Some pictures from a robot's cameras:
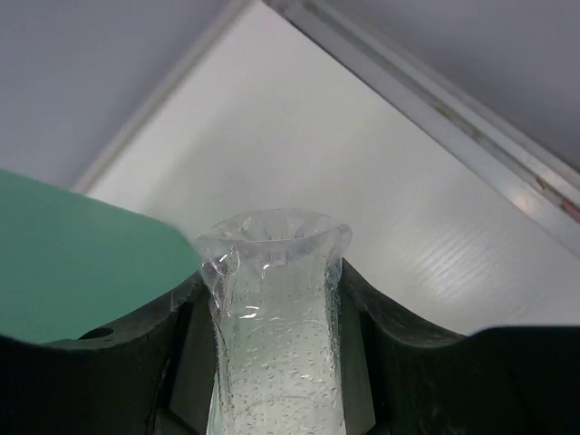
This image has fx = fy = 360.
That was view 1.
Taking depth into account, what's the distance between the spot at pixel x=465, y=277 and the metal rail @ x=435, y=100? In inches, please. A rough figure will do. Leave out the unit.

6

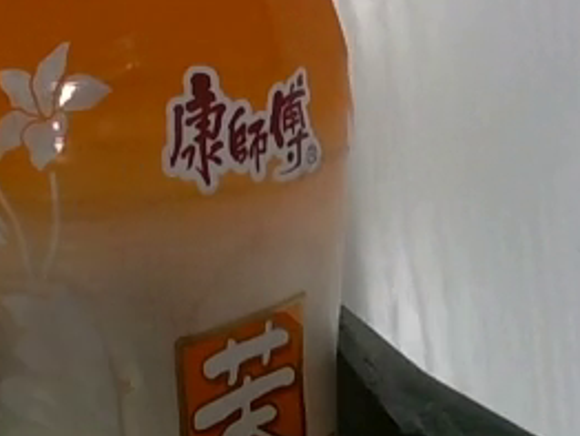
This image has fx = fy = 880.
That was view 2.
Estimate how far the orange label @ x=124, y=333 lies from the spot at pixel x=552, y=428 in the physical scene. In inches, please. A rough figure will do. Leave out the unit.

4

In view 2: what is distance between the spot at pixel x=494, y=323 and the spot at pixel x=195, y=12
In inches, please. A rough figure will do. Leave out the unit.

4

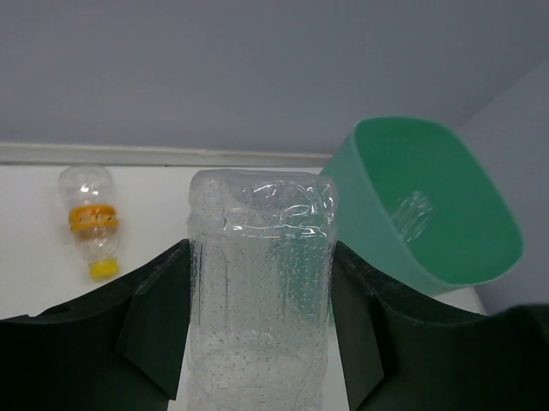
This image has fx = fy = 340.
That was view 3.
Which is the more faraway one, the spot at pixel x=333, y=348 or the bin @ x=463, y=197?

spot at pixel x=333, y=348

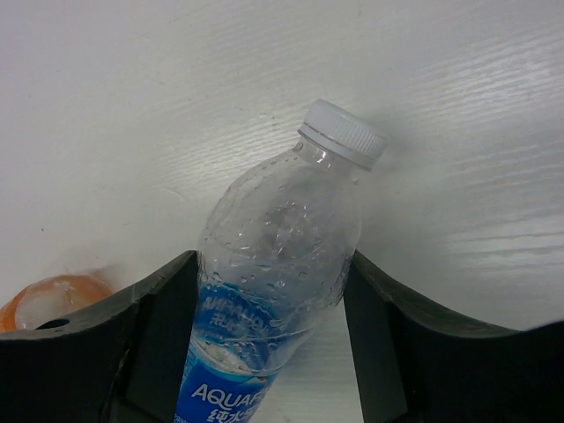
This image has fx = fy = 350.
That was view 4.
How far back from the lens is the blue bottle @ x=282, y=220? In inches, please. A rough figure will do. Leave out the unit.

5

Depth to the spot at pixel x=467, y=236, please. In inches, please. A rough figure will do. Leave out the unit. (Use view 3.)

18

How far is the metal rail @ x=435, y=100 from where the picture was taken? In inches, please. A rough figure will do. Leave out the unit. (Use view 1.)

12

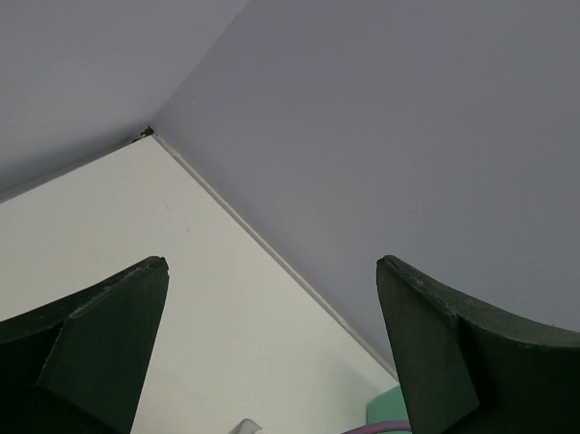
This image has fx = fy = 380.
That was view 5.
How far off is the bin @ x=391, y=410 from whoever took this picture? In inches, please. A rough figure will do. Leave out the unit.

27

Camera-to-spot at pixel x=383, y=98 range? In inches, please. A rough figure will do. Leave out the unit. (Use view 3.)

24

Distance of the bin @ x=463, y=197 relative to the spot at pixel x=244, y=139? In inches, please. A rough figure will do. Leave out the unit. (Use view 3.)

15

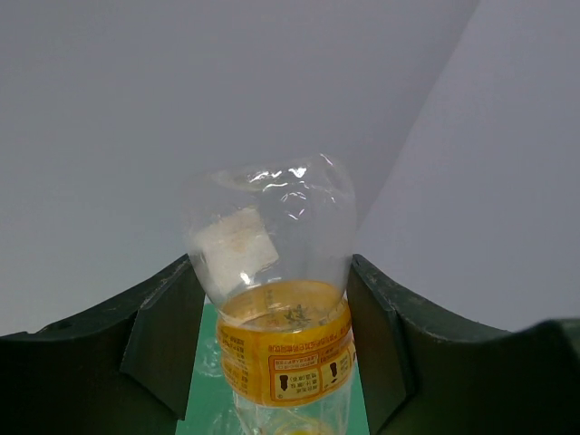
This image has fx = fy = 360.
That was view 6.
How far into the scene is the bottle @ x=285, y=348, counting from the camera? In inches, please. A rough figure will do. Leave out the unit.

5

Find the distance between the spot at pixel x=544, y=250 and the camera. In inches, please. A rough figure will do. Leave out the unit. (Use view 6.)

19

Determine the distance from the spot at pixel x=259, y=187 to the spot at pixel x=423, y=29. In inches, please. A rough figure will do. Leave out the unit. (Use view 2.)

3

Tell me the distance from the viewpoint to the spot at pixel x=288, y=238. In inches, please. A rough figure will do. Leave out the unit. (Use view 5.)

34

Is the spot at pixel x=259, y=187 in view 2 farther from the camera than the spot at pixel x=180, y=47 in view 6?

nope

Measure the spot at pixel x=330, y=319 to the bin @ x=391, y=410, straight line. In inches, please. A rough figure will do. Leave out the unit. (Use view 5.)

9

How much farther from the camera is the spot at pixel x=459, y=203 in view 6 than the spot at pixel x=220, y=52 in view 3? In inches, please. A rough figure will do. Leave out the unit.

5

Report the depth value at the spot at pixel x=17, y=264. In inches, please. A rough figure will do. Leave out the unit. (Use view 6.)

15

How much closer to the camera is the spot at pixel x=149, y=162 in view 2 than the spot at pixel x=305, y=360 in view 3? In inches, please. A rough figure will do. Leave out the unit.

2

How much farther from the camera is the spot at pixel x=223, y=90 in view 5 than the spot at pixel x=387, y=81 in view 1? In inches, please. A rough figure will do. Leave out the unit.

17

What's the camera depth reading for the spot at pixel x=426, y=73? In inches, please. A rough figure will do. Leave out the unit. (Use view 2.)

6

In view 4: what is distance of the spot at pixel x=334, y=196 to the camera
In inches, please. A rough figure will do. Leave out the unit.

5

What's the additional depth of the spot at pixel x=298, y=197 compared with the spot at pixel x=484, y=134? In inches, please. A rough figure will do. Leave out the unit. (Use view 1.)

2

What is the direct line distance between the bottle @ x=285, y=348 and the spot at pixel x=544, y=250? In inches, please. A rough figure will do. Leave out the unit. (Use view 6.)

20

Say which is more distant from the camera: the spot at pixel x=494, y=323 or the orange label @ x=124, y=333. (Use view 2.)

spot at pixel x=494, y=323

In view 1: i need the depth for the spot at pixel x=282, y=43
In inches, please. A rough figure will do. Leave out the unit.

14

